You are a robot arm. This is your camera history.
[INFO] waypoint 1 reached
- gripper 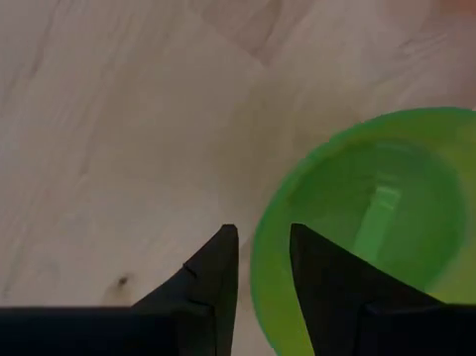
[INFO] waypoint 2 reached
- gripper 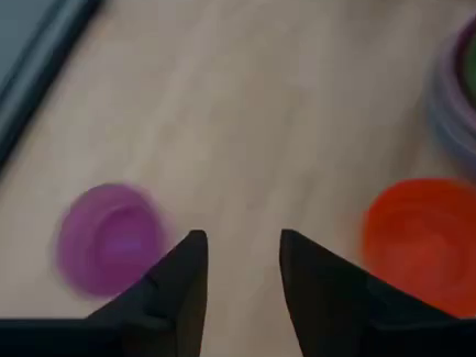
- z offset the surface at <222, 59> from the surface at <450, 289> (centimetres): 13
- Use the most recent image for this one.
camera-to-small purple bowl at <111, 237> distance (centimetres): 39
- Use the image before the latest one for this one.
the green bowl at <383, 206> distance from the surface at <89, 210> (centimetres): 15
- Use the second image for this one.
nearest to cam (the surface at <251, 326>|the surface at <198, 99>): surface at <251, 326>
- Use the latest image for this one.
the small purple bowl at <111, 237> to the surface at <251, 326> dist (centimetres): 18
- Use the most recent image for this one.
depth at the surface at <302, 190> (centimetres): 38
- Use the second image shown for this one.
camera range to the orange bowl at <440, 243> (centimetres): 34
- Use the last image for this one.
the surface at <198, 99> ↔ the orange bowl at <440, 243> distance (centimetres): 30
